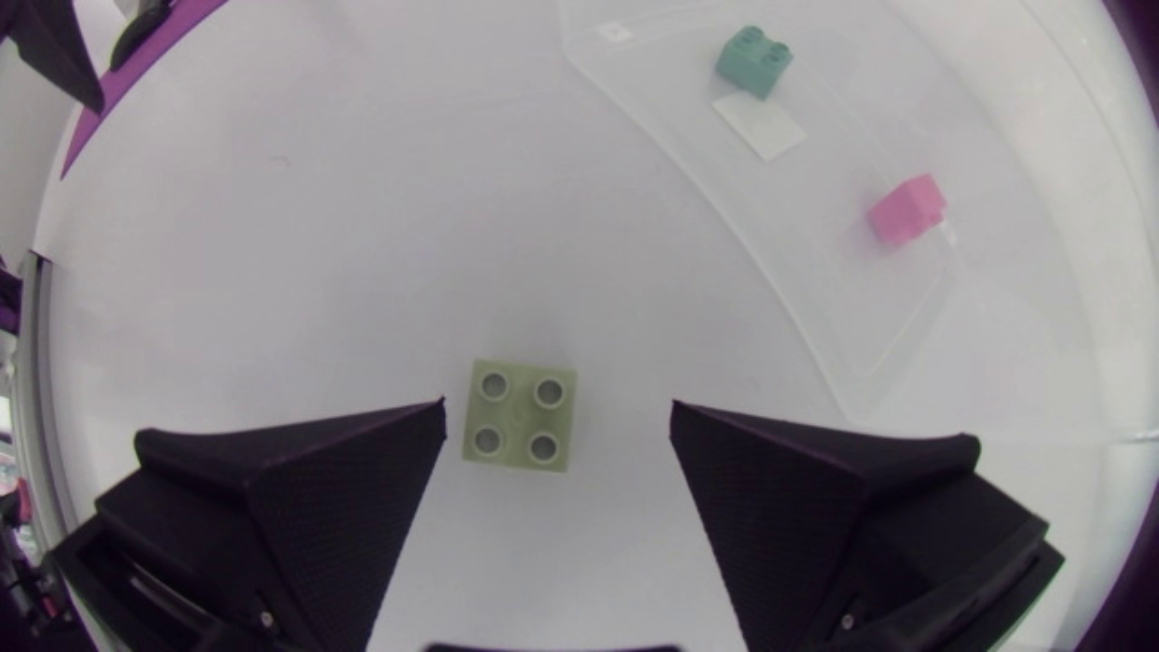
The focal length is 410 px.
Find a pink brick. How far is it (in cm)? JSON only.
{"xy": [906, 210], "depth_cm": 13.5}
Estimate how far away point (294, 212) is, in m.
0.15
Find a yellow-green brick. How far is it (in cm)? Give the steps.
Location: (522, 415)
Edge pixels: (468, 410), (571, 422)
Size in the image = √((571 − 468)² + (422 − 410)²) = 104 px
True size ≈ 3.0 cm
Distance from the camera = focal length × true size / size in the image = 410 × 3.0 / 104 = 11.8 cm
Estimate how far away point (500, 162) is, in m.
0.16
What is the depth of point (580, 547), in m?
0.12
